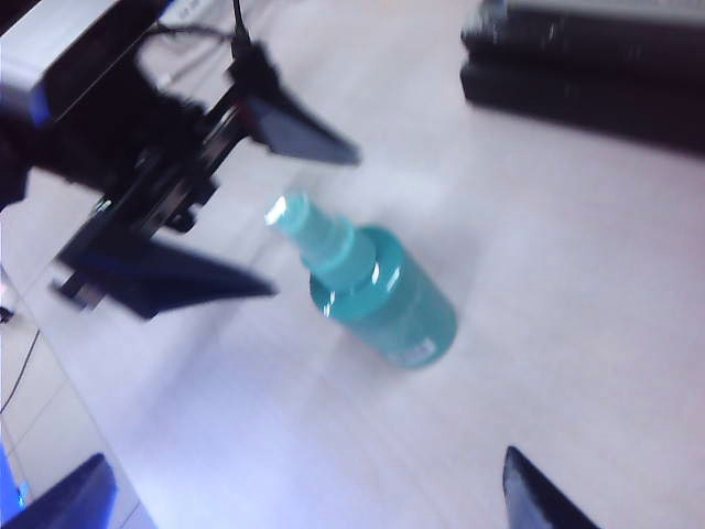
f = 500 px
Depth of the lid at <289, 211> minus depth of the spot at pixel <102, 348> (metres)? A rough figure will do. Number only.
-0.21

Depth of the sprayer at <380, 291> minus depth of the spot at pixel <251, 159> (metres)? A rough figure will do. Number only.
-0.22

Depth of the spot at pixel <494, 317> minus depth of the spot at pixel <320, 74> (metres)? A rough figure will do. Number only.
-0.18

